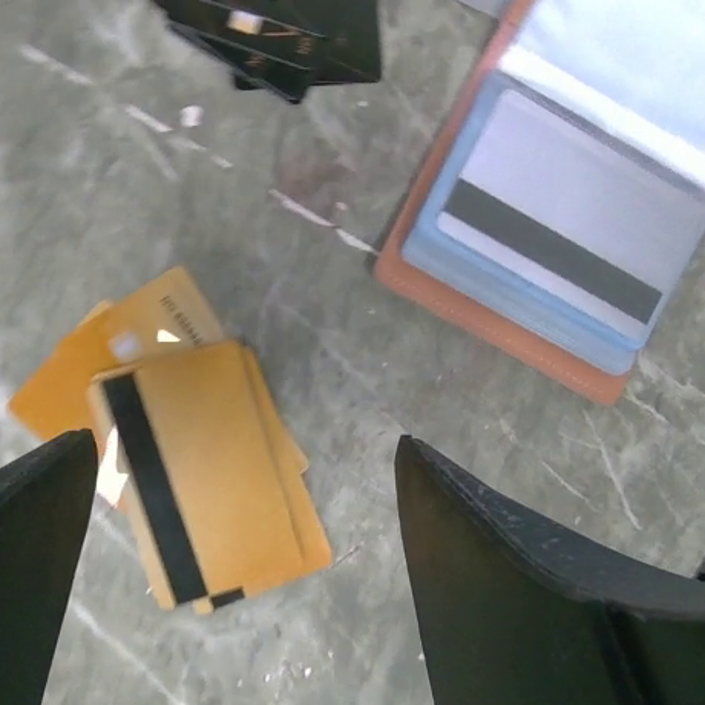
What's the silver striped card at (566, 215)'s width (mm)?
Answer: 58 millimetres.
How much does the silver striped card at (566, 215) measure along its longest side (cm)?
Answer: 9 centimetres.
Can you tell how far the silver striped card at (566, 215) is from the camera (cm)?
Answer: 23 centimetres.
